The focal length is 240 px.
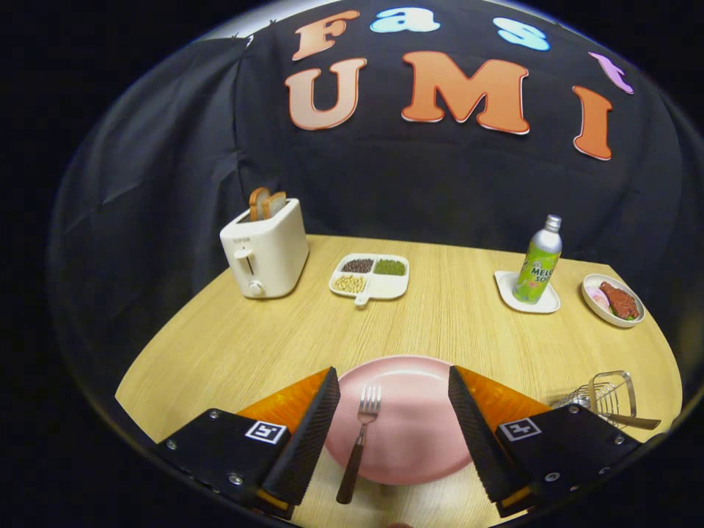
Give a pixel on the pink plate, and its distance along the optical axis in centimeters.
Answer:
(416, 440), 19.3 centimeters

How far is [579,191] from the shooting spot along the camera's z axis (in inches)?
17.25

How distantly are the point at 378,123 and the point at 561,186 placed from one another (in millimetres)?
582

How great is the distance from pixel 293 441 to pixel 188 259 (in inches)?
41.70

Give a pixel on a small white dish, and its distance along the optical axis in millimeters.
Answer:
[532,306], 365 millimeters

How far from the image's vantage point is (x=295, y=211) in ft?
1.74

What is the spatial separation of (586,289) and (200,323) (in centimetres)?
85.9

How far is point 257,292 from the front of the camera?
46.0 cm

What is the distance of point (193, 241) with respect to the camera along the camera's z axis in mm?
845

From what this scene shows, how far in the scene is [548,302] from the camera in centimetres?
36.5

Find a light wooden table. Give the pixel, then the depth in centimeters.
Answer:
(446,323), 37.9 centimeters

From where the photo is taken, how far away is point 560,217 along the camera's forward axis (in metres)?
0.52

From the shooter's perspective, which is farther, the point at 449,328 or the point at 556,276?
the point at 556,276

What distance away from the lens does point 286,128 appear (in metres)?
0.69

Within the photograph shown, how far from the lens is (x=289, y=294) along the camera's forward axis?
50.1cm

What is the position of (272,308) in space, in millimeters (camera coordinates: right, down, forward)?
(-162, 99, 458)

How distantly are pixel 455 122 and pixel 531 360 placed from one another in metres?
0.66

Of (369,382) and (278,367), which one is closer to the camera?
(369,382)

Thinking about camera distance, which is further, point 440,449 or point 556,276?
point 556,276

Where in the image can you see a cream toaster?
(265, 248)

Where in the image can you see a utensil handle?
[633, 422]

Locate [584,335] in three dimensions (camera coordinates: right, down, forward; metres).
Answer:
(0.416, 0.149, 0.262)

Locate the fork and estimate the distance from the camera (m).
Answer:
(360,440), 0.201 m
